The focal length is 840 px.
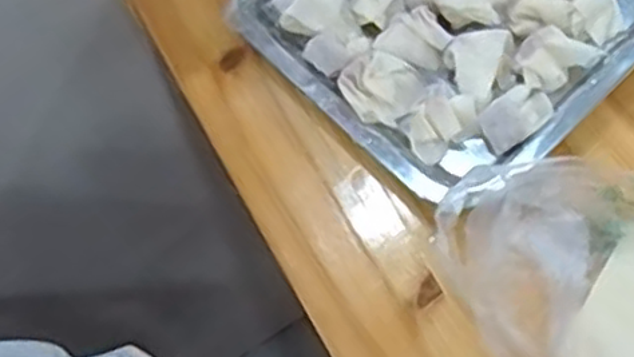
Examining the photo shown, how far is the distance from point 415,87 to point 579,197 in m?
0.106

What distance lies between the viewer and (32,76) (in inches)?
22.22

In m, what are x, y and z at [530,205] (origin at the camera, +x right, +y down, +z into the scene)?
(0.102, 0.013, 0.393)

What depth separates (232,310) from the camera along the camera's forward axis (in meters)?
1.126

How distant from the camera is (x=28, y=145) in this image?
607 millimetres

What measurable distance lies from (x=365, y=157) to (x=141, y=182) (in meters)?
0.304

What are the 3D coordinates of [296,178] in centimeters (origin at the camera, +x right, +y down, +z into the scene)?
(-1.0, 0.0, 46.4)

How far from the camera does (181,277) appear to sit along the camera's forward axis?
84.8 cm

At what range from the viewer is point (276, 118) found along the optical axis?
18.57 inches

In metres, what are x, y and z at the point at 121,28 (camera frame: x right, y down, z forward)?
(-0.124, -0.098, 0.567)

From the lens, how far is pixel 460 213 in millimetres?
399

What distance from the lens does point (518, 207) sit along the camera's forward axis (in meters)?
0.390

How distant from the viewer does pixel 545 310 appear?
385 mm

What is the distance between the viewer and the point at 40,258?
71.3 cm

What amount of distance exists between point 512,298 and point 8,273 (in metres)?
0.458

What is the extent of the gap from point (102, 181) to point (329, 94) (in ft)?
0.920

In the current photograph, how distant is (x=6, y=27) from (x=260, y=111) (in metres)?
0.164
